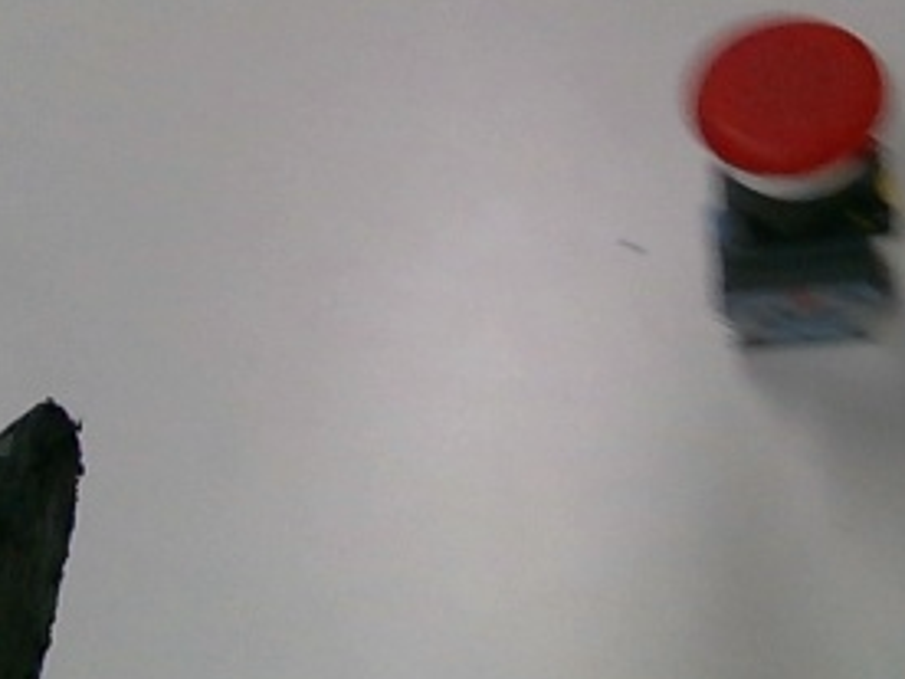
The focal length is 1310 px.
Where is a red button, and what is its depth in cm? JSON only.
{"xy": [791, 90], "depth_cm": 27.5}
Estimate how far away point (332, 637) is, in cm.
30.8
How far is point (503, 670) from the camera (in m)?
0.292
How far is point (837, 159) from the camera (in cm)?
26.6
